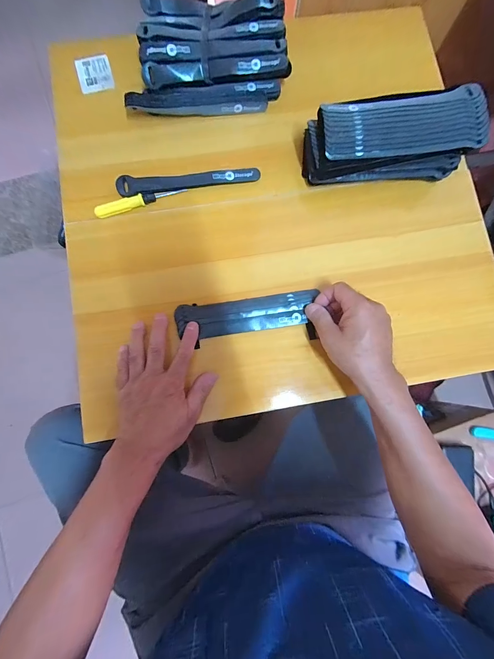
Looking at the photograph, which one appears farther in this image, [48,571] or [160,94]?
[160,94]

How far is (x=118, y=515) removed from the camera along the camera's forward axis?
0.992 ft

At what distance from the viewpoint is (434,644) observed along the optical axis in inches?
8.64

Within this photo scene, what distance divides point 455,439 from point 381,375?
512mm

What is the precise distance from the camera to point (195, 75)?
1.337 feet

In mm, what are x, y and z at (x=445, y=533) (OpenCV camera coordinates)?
(201, 207, 297)

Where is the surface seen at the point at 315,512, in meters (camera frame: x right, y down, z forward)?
(0.112, 0.299, 0.480)

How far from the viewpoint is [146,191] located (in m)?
0.412

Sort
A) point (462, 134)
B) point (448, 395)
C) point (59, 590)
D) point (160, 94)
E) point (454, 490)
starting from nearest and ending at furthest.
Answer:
1. point (59, 590)
2. point (454, 490)
3. point (462, 134)
4. point (160, 94)
5. point (448, 395)

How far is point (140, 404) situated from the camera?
0.346 m

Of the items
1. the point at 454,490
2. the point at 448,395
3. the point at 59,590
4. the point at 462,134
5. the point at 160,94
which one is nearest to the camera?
the point at 59,590

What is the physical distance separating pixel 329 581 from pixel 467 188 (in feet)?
1.760

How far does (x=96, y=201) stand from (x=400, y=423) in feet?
1.573

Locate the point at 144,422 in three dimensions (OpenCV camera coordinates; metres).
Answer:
(-0.118, 0.106, 0.338)

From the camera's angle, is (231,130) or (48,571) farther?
(231,130)

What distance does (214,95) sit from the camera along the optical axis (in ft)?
1.383

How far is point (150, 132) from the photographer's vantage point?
42.7cm

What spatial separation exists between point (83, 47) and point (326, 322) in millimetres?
557

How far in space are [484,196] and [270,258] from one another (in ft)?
2.236

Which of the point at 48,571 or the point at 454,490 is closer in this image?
the point at 48,571

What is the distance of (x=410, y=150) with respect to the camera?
1.228 feet

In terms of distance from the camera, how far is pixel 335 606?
0.860ft

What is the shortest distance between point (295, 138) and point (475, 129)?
0.746 ft
